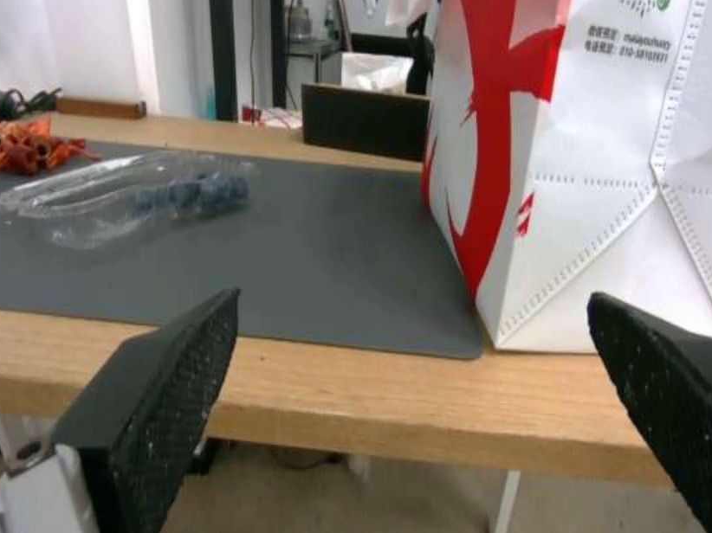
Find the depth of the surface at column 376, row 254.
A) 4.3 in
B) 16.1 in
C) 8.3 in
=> B
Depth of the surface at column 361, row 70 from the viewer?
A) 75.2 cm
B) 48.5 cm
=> A
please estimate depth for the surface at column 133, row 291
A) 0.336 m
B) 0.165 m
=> A
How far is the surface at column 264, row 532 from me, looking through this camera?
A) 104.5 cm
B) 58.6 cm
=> A
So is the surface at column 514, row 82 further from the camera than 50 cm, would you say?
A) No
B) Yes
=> A
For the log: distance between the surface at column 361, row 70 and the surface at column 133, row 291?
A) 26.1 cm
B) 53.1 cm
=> B
